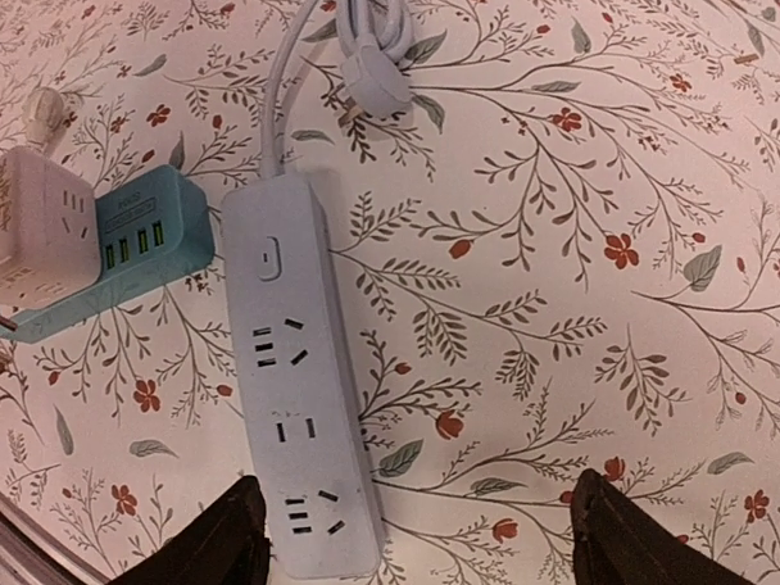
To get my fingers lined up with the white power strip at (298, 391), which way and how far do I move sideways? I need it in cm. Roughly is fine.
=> Left by 5cm
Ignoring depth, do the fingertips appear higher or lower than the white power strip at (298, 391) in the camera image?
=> Lower
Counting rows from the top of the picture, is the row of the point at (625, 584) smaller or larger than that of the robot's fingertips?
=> Larger
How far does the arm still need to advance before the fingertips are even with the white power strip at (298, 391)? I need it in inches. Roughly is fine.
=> 3in
